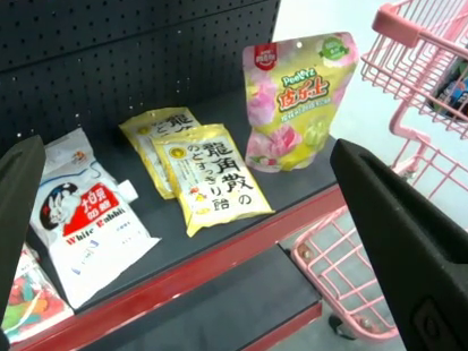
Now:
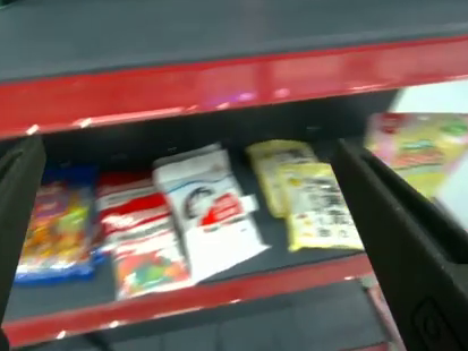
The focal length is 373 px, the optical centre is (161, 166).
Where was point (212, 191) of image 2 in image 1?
[77, 187]
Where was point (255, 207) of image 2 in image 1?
[134, 194]
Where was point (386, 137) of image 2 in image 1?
[265, 74]
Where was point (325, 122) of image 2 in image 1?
[202, 79]
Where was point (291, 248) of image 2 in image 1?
[190, 232]
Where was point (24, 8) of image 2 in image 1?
out of view
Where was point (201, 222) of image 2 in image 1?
[68, 228]
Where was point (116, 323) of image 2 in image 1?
out of view
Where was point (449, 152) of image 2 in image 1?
[331, 79]
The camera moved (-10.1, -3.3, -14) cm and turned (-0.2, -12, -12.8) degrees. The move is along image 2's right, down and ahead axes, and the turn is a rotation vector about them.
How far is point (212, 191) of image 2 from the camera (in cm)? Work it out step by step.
Same point in image 1: (77, 187)
Lens distortion: small
Without the rotation = (77, 187) rotated by (0.2, 12, 12.8) degrees = (154, 175)
Disparity in x = 154 - 212 = -58 px
Pixels from centre = 154 - 161 = -7 px
Depth = (focal length × move right - pixels from centre × move ahead) / disparity = (373 × (-10.1) - (-7) × (-14)) / (-58) = (-3767.3 - 98) / (-58) = -3865.3 / (-58) = 66.6 cm
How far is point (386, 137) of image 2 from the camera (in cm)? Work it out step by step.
Same point in image 1: (265, 74)
Lens distortion: small
Without the rotation = (265, 74) rotated by (0.2, 12, 12.8) degrees = (376, 101)
Disparity in y = 101 - 137 = -36 px
Pixels from centre = 101 - 166 = -65 px
Depth = (focal length × move down - pixels from centre × move ahead) / disparity = (373 × (-3.3) - (-65) × (-14)) / (-36) = (-1230.9 - 910) / (-36) = -2140.9 / (-36) = 59.5 cm
